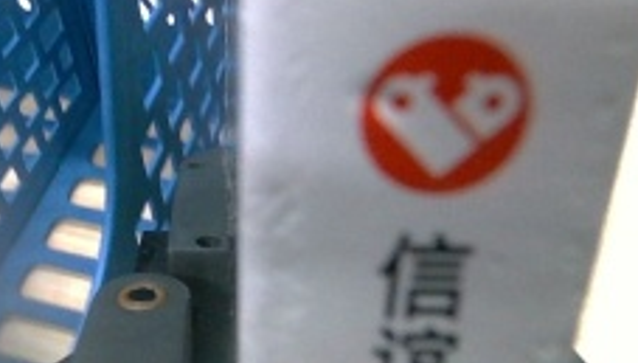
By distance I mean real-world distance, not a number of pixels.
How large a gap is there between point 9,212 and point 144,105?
13.4cm

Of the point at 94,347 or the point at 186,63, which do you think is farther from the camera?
the point at 186,63

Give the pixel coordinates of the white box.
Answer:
(453, 192)

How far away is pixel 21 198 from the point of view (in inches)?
9.72

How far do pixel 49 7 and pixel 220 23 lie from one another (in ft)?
0.302

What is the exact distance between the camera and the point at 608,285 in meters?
0.263

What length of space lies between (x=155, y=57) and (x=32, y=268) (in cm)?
14.2

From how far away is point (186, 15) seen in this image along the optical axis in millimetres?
164

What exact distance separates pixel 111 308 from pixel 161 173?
0.332ft

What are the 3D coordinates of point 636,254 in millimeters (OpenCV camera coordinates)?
(128, 30, 274)

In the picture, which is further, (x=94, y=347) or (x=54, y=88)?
(x=54, y=88)

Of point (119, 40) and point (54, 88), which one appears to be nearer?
point (119, 40)

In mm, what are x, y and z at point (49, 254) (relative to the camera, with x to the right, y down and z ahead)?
(-114, 31, 245)

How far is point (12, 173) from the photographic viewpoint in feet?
0.819

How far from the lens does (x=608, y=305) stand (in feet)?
0.843

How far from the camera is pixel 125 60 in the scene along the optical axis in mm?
127

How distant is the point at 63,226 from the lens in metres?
0.256

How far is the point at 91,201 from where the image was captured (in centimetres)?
26.7
